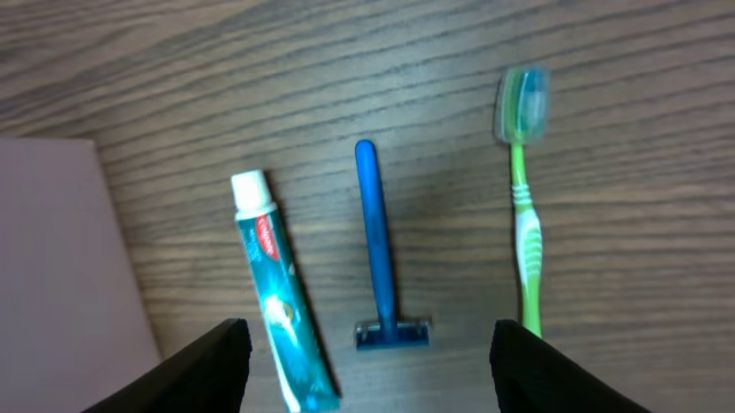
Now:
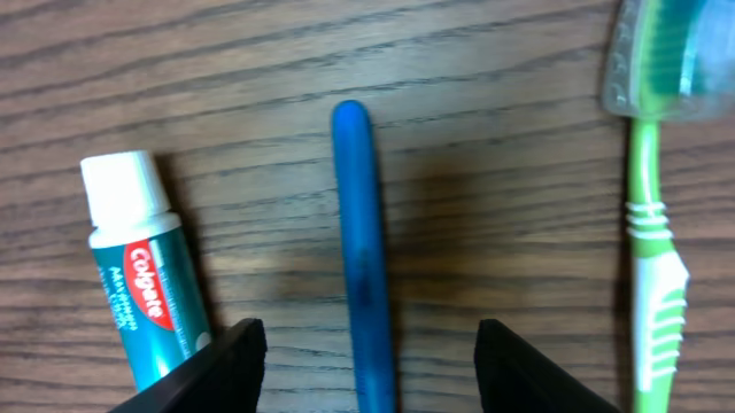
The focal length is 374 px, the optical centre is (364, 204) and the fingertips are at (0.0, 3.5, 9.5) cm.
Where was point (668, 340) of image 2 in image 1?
[532, 255]
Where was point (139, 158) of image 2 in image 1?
[259, 174]
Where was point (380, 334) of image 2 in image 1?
[385, 259]
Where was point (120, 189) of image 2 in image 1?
[250, 190]
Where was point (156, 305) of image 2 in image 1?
[270, 248]
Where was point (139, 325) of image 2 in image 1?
[262, 258]
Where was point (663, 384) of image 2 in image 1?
[533, 280]
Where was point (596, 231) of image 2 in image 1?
[498, 202]
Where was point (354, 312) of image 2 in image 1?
[370, 248]
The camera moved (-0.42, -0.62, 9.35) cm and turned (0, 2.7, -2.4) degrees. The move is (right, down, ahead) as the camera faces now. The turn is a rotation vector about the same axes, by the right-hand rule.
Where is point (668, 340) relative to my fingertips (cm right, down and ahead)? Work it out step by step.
In image 1: (532, 255)
Lens distortion: small
Without the rotation = (532, 255) rotated by (0, -2.7, 2.4) degrees = (509, 260)
Parallax in x = 509 - 668 = -159 px
Pixels from centre = 509 - 364 = 145 px
Depth = (focal length × move right - pixels from centre × move ahead) / parallax = (374 × (-0.42) - 145 × 9.35) / (-159) = (-157.08 - 1355.75) / (-159) = -1512.83 / (-159) = 9.5 cm
Right of the camera = (x - centre x) × depth / focal length = (668 - 364) × 9.5 / 374 = 7.7 cm
Down from the camera = (y - centre y) × depth / focal length = (340 - 204) × 9.5 / 374 = 3.5 cm
From the fingertips = (right, down, depth) - fingertips = (7.7, 3.5, 9.5) - (0.0, 3.5, 9.5) = (7.7, 0.0, 0.0) cm
Would the fingertips close on that exact spot? no
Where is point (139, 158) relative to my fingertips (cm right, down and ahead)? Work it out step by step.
In image 1: (259, 174)
Lens distortion: small
Without the rotation = (259, 174) rotated by (0, -2.7, 2.4) degrees = (241, 169)
Parallax in x = 241 - 139 = 102 px
Pixels from centre = 241 - 364 = -123 px
Depth = (focal length × move right - pixels from centre × move ahead) / parallax = (374 × (-0.42) - (-123) × 9.35) / 102 = (-157.08 - (-1150.05)) / 102 = 992.97 / 102 = 9.7 cm
Right of the camera = (x - centre x) × depth / focal length = (139 - 364) × 9.7 / 374 = -5.8 cm
Down from the camera = (y - centre y) × depth / focal length = (158 - 204) × 9.7 / 374 = -1.2 cm
From the fingertips = (right, down, depth) - fingertips = (-5.8, -1.2, 9.7) - (0.0, 3.5, 9.5) = (-5.8, -4.7, 0.2) cm
Would the fingertips close on that exact spot? no
